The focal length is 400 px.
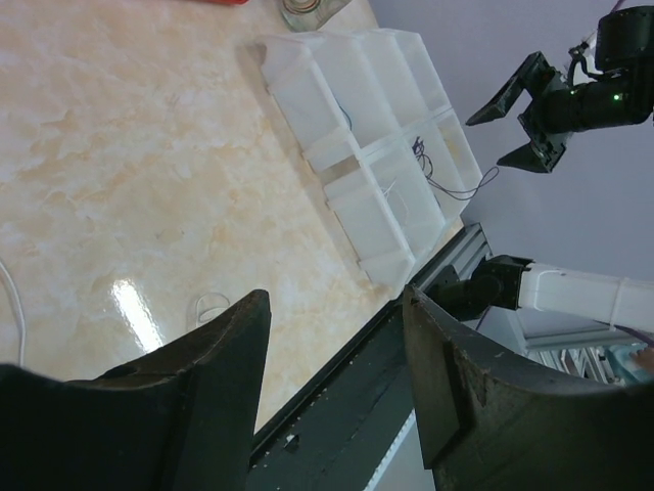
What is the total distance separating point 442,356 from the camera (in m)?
0.090

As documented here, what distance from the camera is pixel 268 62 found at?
47.6cm

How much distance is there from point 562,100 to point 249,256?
0.426 metres

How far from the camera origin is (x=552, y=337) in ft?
2.865

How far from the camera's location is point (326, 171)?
51.0cm

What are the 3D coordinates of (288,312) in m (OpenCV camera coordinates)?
(-0.046, 0.070, 0.425)

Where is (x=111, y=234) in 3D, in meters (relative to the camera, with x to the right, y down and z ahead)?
(-0.174, -0.009, 0.313)

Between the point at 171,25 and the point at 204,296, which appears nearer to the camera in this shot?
the point at 204,296

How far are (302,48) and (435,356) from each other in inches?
16.65

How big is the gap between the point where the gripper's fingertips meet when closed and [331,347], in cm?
32.4

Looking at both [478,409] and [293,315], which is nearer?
[478,409]

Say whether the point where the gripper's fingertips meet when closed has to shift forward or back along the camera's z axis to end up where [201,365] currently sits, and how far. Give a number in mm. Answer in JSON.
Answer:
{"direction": "back", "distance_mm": 71}

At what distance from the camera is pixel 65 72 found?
0.319 m

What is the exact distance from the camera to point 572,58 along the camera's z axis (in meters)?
0.545

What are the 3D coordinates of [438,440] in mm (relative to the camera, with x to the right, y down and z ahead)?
(25, 46, 94)

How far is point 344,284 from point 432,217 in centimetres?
16.7

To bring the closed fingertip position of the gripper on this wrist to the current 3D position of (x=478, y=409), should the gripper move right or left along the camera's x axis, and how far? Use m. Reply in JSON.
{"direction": "right", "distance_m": 0.024}

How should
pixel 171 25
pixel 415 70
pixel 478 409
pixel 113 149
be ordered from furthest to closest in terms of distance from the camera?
1. pixel 415 70
2. pixel 171 25
3. pixel 113 149
4. pixel 478 409

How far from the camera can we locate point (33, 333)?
260 mm

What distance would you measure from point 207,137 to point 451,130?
487 millimetres

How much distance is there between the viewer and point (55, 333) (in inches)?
10.60

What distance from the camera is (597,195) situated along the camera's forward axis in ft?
2.422

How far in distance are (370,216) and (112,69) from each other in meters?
0.305

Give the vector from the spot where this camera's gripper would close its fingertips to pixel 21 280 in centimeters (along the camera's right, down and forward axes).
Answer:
(-20.8, 0.4, 11.4)

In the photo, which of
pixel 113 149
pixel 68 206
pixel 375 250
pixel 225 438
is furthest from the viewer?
pixel 375 250

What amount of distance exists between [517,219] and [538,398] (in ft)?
2.852

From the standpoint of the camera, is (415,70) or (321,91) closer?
(321,91)
